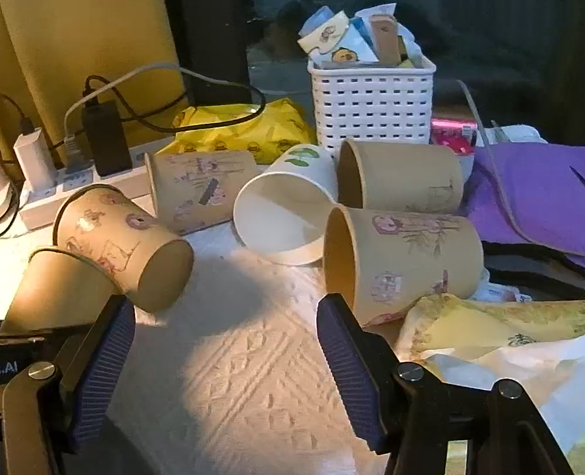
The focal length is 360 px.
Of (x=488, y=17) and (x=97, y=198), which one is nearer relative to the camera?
(x=97, y=198)

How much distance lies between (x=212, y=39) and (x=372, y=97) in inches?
7.72

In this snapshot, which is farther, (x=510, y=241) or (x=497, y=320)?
(x=510, y=241)

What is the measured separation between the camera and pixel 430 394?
0.075 metres

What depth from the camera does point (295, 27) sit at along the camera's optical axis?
362 millimetres

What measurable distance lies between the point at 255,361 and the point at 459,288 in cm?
12.0

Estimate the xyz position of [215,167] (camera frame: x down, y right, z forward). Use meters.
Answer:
(-0.053, -0.057, 0.263)

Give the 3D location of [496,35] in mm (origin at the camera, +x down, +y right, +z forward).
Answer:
(-275, 312, 404)

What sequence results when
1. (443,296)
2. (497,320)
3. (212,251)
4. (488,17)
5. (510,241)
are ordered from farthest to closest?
(488,17) > (212,251) > (510,241) > (443,296) > (497,320)

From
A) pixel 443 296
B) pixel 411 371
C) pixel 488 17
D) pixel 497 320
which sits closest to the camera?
pixel 411 371

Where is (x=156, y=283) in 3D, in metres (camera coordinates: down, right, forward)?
(0.029, -0.082, 0.208)

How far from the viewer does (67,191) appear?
0.301 m

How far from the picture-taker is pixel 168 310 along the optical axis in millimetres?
225

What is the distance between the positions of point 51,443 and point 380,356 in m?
0.080

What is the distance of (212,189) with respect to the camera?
0.258 m

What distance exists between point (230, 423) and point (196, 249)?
0.468 feet

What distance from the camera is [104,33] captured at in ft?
0.880

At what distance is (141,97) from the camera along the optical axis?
32.5 centimetres

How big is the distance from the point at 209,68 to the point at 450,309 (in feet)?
1.087

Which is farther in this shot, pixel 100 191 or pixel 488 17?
pixel 488 17

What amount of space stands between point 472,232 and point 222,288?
0.164m

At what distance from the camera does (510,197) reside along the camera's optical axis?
24.2 centimetres

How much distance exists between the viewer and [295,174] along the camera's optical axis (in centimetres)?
21.9
